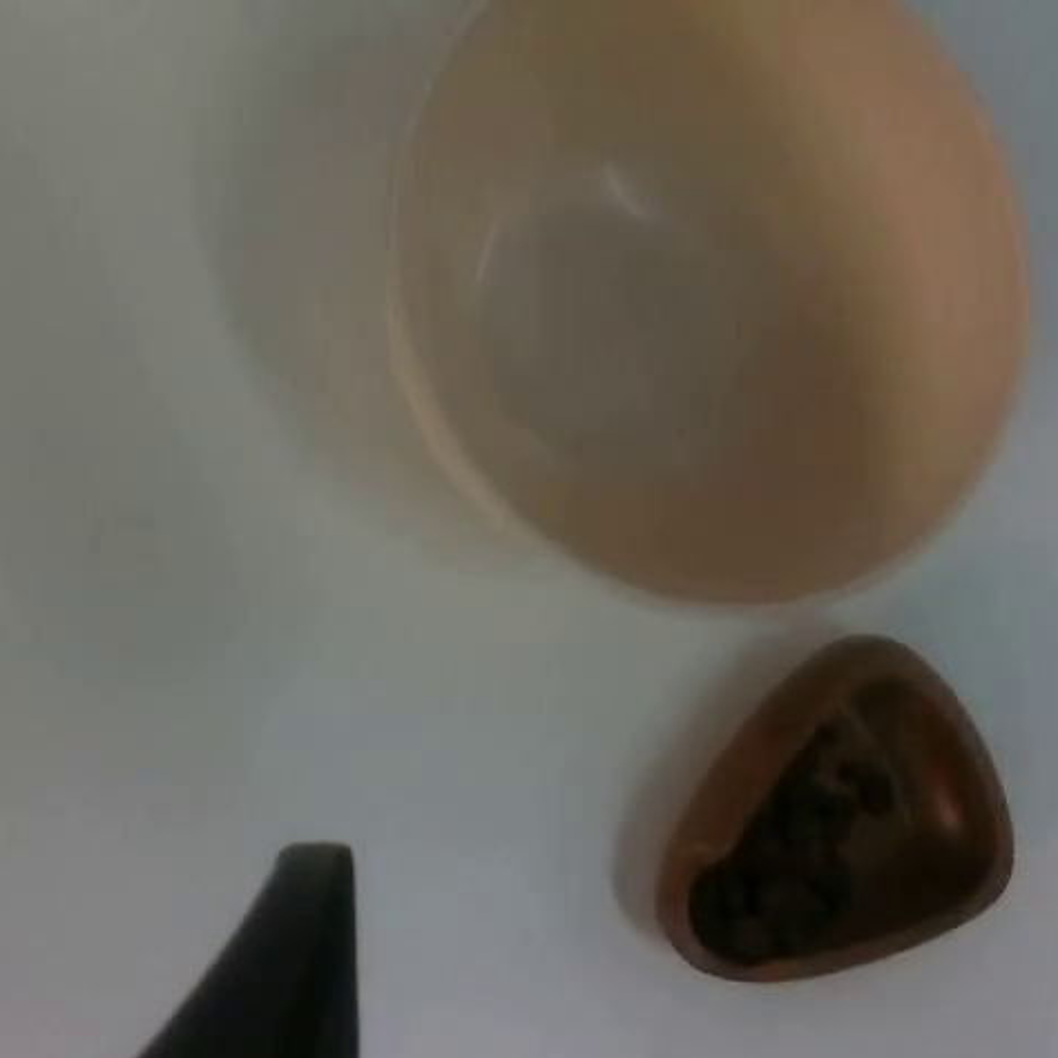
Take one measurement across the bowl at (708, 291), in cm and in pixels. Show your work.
Real size: about 13.7 cm
Opposite edges: (393, 302), (1027, 302)
Size in the image = 1027 - 393 = 634 px
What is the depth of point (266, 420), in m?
0.32
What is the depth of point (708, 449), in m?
0.34
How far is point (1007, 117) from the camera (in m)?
0.38
